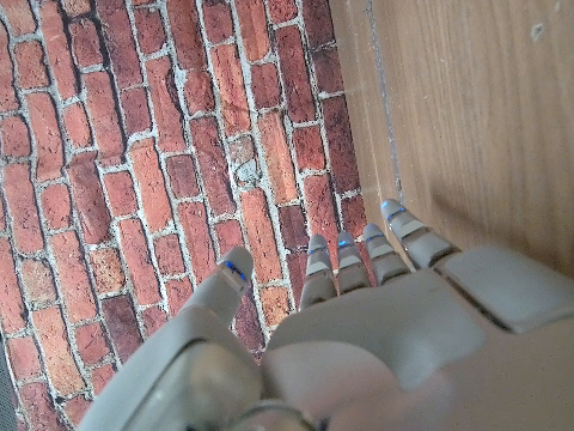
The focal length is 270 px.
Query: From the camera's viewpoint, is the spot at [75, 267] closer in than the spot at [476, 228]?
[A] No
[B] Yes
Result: [A]
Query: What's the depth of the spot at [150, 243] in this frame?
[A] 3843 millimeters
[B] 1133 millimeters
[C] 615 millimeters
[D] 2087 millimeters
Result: [C]
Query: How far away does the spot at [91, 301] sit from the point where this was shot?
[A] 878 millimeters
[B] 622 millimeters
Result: [B]
